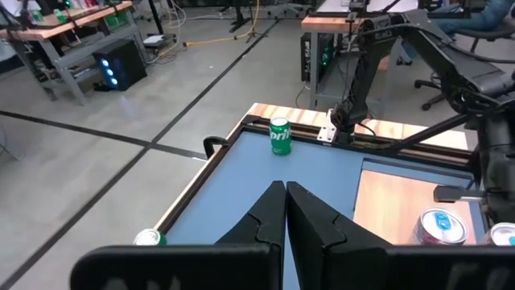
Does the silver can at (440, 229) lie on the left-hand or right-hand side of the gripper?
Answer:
Right.
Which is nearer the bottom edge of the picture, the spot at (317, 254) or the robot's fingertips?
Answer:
The spot at (317, 254).
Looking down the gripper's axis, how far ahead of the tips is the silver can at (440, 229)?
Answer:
226 millimeters.
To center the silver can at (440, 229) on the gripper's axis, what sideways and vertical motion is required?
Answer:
259 millimeters right, then 192 millimeters down.
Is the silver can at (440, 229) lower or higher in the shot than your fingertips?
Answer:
Lower.
